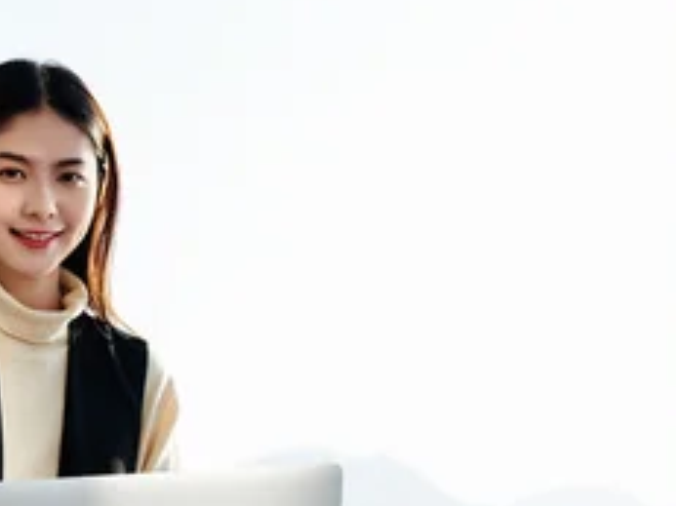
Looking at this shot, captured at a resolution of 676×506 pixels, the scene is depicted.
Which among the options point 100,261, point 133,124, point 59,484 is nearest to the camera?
point 59,484

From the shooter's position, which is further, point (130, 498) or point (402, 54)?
point (402, 54)

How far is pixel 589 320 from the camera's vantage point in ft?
8.33

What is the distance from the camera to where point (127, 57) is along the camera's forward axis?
279 cm

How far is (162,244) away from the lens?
2749 millimetres

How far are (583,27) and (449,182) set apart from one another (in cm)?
24

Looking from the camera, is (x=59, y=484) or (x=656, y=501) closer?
(x=59, y=484)

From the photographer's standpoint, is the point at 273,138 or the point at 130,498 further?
the point at 273,138

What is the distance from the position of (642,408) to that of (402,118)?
0.46 m

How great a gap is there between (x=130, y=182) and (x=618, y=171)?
64 cm

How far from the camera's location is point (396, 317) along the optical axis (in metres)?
2.63

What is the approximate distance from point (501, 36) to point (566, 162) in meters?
0.17

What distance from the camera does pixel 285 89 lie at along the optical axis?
2.71 metres

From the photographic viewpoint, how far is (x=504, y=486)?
258 cm

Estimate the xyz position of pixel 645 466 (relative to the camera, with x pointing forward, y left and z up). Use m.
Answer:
(2.51, -0.36, -0.25)

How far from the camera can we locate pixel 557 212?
256 cm

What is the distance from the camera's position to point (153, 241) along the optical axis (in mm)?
2753

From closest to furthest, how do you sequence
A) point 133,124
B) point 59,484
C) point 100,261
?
1. point 59,484
2. point 100,261
3. point 133,124

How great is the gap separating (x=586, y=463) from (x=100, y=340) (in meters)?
0.61

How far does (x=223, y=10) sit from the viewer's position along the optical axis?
275 cm

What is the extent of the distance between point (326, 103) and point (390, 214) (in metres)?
0.17

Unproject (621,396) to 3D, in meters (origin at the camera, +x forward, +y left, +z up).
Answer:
(2.52, -0.33, -0.17)

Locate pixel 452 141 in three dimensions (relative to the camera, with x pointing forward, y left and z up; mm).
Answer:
(2617, -137, 133)
